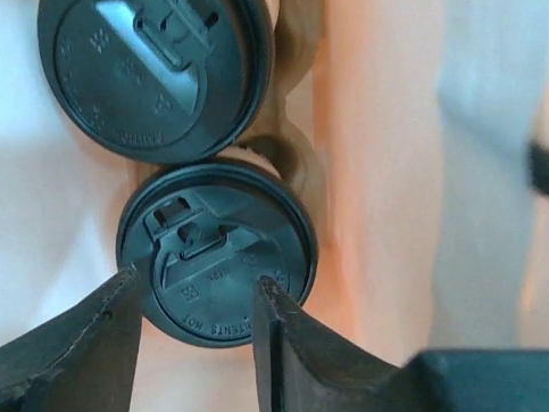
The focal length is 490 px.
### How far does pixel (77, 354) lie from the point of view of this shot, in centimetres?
Close to 8 centimetres.

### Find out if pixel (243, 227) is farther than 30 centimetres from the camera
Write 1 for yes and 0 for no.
0

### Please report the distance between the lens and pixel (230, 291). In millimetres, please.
I'd say 223 millimetres.

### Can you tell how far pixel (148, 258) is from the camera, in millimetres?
213 millimetres.

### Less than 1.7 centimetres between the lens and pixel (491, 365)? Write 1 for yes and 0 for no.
0

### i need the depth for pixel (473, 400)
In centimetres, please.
Looks like 3 centimetres.

